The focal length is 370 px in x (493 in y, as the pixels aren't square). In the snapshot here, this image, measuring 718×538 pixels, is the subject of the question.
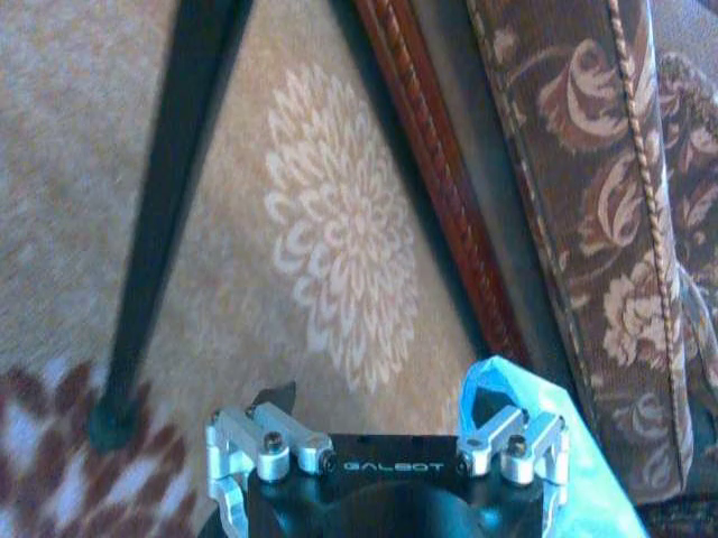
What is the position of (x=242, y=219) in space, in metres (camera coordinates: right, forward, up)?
(-0.148, 0.444, 0.049)

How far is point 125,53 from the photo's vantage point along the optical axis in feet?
1.165

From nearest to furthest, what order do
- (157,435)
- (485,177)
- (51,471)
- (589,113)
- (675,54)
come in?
(51,471), (157,435), (589,113), (485,177), (675,54)

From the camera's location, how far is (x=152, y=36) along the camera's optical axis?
38.1 centimetres

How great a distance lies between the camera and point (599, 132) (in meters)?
0.567

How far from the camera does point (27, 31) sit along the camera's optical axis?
291mm

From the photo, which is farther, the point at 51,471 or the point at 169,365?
the point at 169,365

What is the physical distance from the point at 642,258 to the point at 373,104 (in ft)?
1.828

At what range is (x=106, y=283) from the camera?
30.6 cm

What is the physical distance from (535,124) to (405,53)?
0.241 metres

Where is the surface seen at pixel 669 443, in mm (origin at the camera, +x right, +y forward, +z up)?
(712, 850, -299)

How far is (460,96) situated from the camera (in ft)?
2.193

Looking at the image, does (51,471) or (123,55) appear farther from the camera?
(123,55)

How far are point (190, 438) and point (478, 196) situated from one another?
2.033 feet

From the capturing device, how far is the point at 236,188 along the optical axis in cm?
44.4

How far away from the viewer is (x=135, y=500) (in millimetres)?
295

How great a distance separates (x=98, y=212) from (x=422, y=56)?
536 millimetres
